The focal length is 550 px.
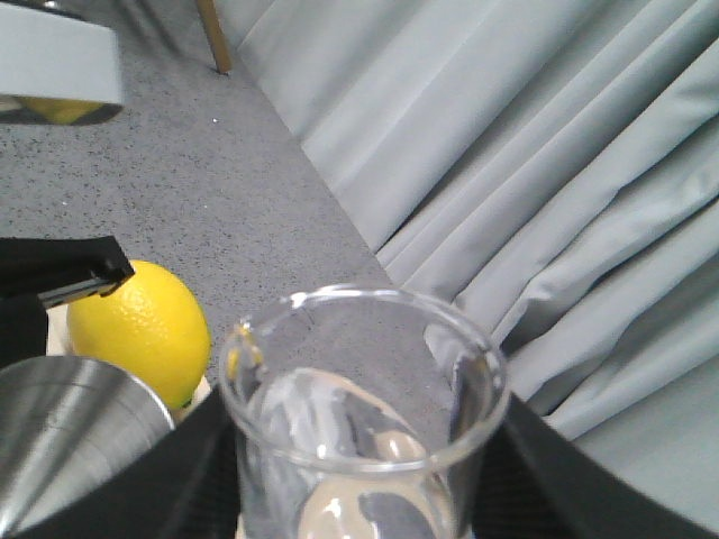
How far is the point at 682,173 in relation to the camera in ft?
1.585

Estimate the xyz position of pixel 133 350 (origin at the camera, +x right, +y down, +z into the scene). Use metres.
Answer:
(-0.113, 0.046, 0.273)

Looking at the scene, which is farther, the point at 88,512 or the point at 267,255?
the point at 267,255

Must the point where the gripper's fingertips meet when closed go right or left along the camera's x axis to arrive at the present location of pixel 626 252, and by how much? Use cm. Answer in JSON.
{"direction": "right", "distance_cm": 23.4}

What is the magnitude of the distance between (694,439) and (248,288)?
1.403 ft

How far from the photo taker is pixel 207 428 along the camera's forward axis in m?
0.088

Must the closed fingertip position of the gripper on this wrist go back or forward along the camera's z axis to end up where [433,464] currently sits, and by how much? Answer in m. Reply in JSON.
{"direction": "back", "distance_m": 0.041}

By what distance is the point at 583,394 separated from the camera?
0.534 m

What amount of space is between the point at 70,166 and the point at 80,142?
36mm

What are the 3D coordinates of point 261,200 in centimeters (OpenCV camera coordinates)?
(-10.8, -6.0, 58.2)

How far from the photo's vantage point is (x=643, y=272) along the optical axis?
49.0 cm

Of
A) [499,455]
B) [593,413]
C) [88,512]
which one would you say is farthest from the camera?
[593,413]

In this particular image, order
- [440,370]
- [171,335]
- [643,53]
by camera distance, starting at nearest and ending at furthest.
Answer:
[440,370]
[171,335]
[643,53]

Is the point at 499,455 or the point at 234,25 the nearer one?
the point at 499,455

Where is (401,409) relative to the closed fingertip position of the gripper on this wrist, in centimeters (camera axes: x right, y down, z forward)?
(0.8, 0.1, 0.3)

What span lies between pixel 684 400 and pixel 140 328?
0.481 metres

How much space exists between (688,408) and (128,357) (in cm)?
48.7

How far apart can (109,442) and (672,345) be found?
484 millimetres

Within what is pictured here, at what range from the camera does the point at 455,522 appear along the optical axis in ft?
0.289

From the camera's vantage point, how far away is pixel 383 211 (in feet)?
2.185

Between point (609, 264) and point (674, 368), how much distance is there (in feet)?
0.341

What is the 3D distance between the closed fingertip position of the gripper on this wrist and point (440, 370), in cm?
1.8

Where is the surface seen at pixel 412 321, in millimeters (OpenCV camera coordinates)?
(10, 13, 111)

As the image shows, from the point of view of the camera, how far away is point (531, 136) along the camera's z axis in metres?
0.550

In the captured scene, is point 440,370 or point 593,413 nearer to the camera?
point 440,370

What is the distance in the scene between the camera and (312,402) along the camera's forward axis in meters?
0.117

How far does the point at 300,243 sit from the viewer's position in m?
0.578
